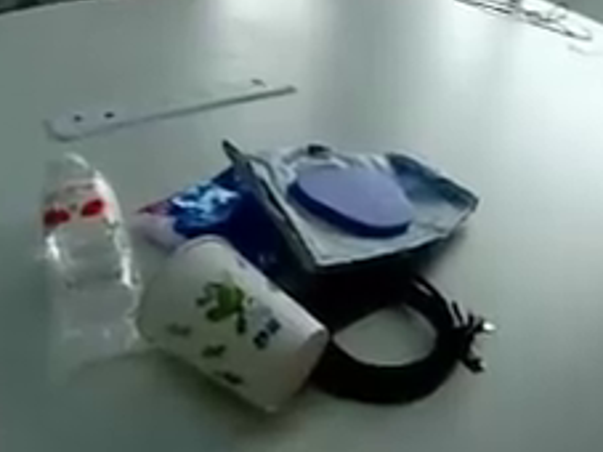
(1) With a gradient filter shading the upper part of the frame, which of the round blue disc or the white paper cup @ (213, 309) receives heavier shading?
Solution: The round blue disc.
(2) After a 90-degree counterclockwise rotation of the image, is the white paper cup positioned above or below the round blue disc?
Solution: Below.
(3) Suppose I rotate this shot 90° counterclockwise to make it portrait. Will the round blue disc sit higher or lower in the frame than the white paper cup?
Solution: Higher.
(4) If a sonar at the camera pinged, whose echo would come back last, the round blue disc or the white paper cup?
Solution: The round blue disc.
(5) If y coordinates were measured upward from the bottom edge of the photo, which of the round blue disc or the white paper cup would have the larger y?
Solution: The round blue disc.
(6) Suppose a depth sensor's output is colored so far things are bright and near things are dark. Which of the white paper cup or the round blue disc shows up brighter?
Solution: The round blue disc.
